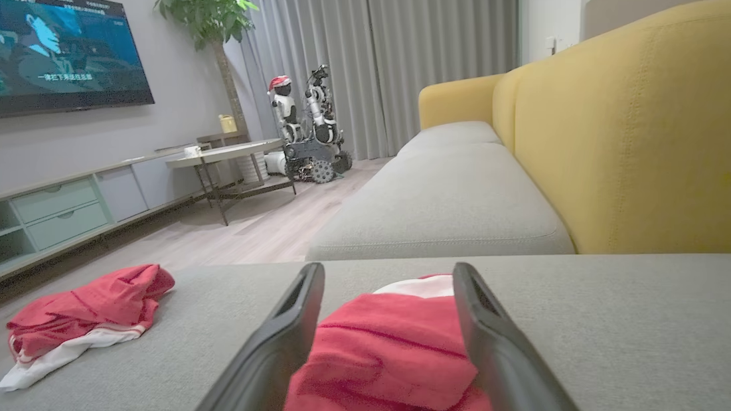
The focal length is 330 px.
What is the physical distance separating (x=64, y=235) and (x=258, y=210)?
1.09 meters

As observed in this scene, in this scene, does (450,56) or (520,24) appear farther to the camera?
(450,56)

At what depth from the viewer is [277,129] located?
4141 mm

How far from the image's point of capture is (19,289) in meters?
1.76

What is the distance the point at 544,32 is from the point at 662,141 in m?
2.17

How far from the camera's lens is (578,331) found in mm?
271

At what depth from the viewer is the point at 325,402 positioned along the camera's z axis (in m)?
0.14

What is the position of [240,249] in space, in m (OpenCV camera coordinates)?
(-0.659, 0.234, 1.749)

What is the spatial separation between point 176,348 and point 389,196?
0.60m

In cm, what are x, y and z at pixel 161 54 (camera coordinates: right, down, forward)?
(-171.0, -126.1, 296.6)

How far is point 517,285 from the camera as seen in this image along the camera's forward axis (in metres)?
0.36

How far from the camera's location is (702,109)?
41.7 centimetres

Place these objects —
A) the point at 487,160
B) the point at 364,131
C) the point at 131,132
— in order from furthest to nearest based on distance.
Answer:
the point at 364,131 > the point at 131,132 > the point at 487,160

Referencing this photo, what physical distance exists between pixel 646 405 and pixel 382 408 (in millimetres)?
189

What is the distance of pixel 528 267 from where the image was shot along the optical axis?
0.40 meters

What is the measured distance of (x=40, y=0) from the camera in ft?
6.88

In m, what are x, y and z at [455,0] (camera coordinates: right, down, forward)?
(0.867, -1.951, 3.298)

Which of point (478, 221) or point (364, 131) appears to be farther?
point (364, 131)

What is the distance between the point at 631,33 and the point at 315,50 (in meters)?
3.73

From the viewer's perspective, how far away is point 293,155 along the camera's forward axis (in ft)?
10.79

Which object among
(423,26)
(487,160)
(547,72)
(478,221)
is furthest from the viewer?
(423,26)

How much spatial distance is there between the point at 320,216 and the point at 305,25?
103.09 inches

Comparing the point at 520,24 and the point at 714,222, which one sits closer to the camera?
the point at 714,222
